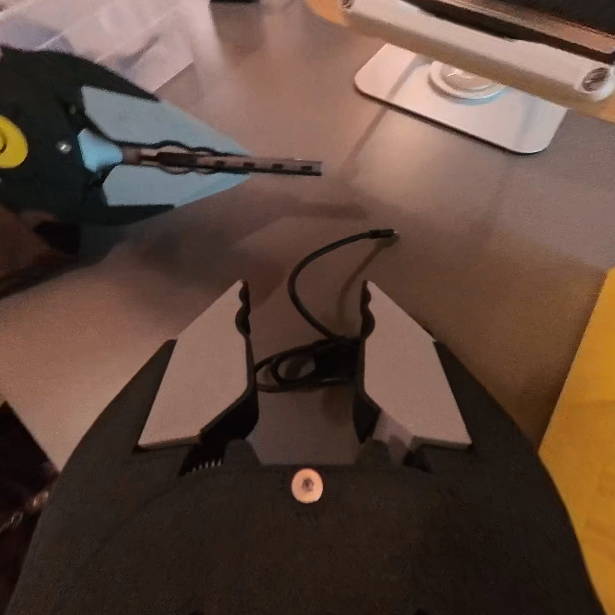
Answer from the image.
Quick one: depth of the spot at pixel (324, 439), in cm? 18.1 centimetres
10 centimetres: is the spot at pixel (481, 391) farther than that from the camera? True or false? false
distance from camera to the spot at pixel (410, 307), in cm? 21.4 centimetres
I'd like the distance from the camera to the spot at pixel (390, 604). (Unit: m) 0.037 metres
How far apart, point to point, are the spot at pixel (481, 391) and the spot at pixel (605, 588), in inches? 4.3 inches
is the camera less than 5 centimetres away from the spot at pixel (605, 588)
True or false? false
